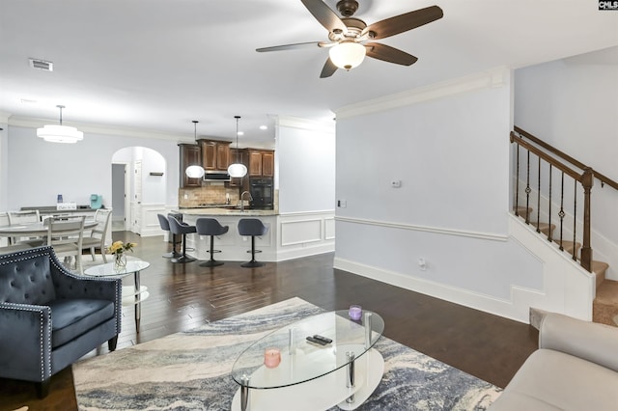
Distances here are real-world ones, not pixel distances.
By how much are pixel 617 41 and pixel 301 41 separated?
2.77 metres

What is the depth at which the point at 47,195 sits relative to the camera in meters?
6.38

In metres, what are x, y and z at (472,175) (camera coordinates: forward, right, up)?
(3.71, 1.95, 0.36)

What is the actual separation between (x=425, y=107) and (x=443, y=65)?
83 cm

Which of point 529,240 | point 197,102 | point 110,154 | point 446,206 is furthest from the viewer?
point 110,154

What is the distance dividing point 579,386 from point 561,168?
226cm

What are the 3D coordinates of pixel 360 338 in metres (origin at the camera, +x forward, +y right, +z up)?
(2.27, 0.38, -0.97)

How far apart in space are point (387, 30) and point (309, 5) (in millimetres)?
619

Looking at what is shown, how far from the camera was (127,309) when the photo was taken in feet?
11.9

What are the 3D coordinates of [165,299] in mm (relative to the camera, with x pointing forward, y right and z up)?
(3963, -1825, -1198)

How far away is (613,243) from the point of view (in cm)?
353

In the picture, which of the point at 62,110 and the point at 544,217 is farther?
the point at 62,110

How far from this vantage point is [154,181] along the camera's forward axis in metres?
9.41

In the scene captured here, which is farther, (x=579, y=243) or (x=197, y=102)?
(x=197, y=102)

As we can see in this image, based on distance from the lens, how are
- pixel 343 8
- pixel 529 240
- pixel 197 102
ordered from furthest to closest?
pixel 197 102, pixel 529 240, pixel 343 8

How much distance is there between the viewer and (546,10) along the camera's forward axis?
2.28 metres

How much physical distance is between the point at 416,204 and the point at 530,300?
1.67 metres

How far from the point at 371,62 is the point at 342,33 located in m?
1.27

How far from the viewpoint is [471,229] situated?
3.75 metres

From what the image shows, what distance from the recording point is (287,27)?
8.45 feet

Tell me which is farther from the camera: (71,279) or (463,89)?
(463,89)

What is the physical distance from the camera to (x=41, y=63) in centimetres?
331

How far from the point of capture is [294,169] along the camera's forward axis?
612 cm
